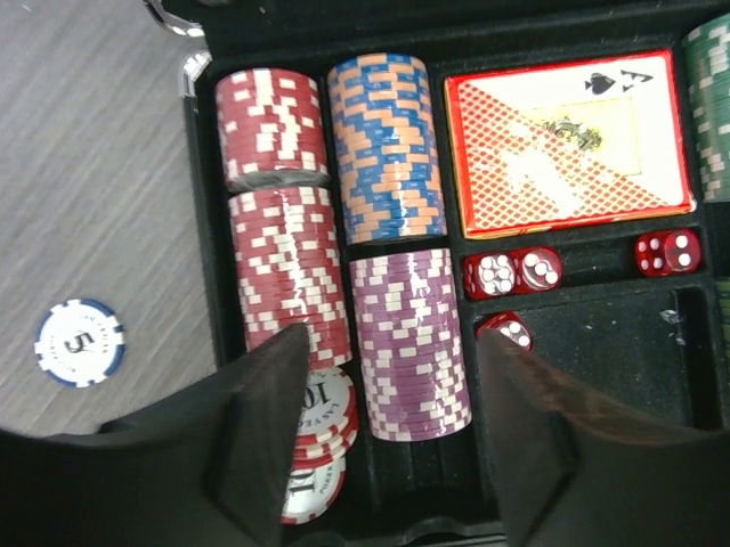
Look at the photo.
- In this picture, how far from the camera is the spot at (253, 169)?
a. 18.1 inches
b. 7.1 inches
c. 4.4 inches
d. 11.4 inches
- b
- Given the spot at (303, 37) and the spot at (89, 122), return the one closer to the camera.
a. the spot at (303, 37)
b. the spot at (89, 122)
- a
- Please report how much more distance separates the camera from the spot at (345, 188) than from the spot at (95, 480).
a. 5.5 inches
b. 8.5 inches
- a
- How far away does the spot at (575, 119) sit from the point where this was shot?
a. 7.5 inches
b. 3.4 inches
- a
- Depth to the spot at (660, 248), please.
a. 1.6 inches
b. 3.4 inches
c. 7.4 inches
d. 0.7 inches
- c
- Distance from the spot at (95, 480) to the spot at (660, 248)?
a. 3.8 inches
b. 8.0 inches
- b
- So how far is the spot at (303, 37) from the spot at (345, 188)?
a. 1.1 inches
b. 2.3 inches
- b
